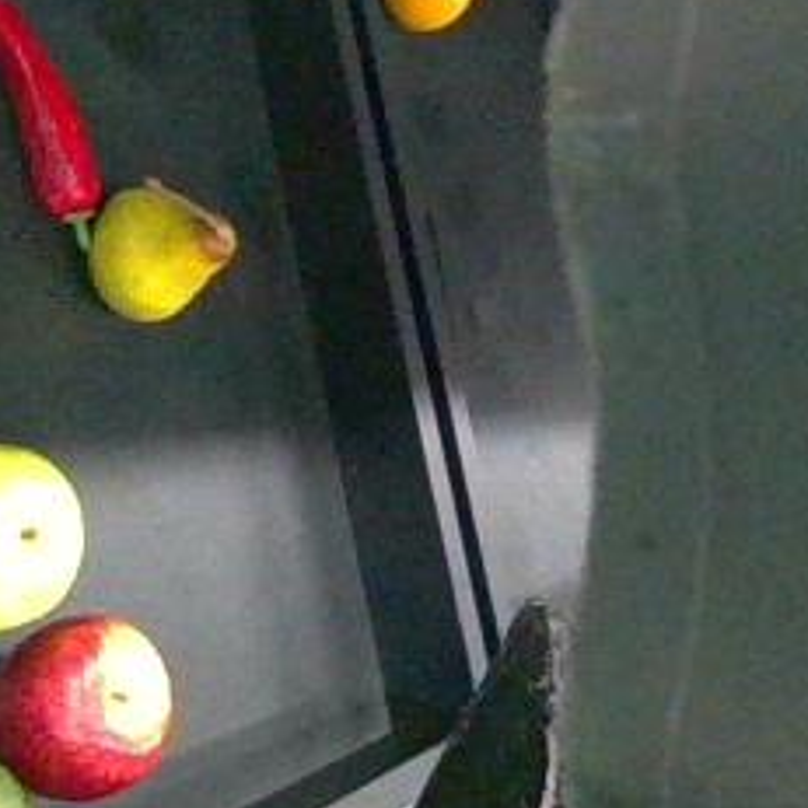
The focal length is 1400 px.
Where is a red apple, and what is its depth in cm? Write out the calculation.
Position in the image: (82, 694)
Edge pixels: (76, 617), (76, 799)
Size in the image = 799 - 617 = 182 px
Physical size: about 7.7 cm
Distance = focal length * physical size / size in the image = 1400 * 7.7 / 182 = 59.2 cm
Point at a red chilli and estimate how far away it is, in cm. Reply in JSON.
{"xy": [57, 148], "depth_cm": 70.7}
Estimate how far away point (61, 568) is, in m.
0.58
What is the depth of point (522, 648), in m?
0.09
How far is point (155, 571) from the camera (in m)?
0.73
